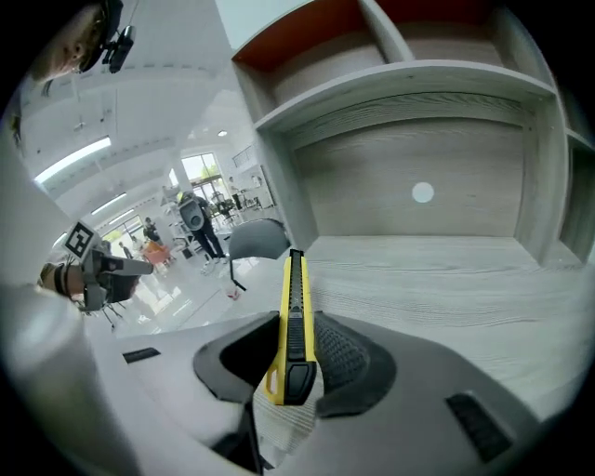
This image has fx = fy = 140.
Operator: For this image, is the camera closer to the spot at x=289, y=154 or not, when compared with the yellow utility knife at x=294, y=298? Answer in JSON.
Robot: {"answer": false}
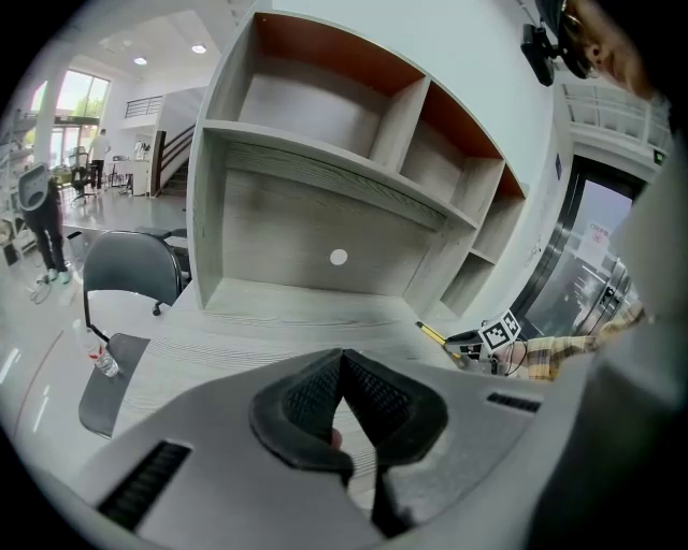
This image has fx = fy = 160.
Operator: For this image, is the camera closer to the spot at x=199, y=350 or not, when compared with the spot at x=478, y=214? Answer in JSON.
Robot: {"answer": true}
